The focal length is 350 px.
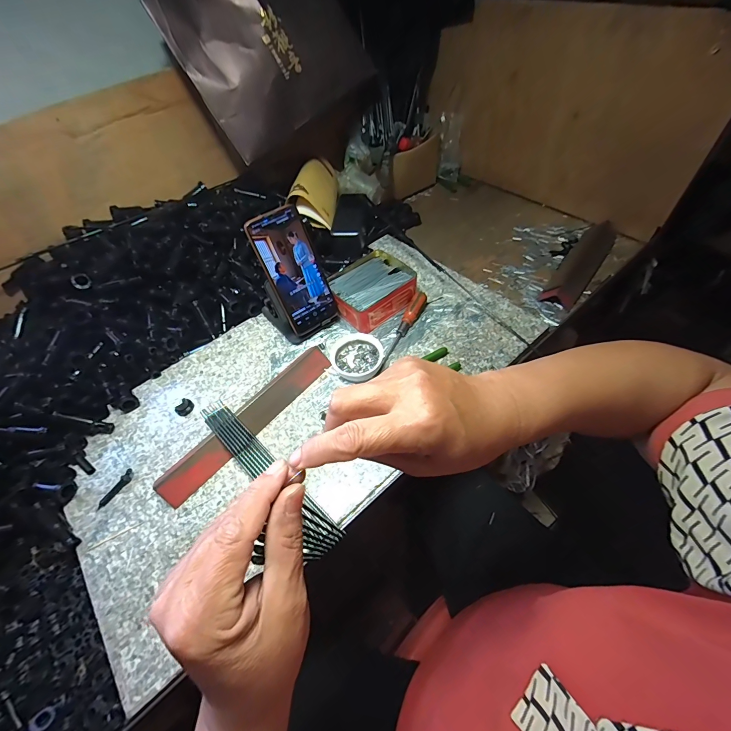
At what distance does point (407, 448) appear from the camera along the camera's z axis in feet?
0.613

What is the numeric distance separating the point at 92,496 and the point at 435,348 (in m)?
0.484

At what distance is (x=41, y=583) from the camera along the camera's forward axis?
15.26 inches

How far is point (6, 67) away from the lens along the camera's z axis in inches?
19.69

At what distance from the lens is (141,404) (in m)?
0.511

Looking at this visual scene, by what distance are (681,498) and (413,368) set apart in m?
0.210

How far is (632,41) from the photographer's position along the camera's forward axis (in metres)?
0.518

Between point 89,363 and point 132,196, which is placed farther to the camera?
point 132,196

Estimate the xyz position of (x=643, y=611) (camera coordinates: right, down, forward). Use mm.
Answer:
(175, 155, 222)

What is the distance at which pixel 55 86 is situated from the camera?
53.8 centimetres

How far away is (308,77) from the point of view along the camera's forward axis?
56.7 cm

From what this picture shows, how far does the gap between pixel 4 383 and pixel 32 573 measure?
24.4cm

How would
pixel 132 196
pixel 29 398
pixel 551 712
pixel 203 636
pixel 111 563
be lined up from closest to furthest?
1. pixel 203 636
2. pixel 551 712
3. pixel 111 563
4. pixel 29 398
5. pixel 132 196

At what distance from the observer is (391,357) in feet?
1.688

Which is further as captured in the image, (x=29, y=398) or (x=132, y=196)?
(x=132, y=196)

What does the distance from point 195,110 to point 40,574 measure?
0.701 m

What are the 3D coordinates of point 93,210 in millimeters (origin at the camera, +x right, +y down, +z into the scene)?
(-441, -252, 574)

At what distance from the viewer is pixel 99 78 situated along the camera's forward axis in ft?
1.826

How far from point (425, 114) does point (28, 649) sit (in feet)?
3.425

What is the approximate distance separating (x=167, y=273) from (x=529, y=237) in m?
0.673

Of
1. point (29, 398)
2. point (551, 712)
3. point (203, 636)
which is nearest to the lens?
point (203, 636)

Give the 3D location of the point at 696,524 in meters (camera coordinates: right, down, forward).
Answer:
(0.219, 0.106, 0.234)

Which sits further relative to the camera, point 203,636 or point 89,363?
point 89,363
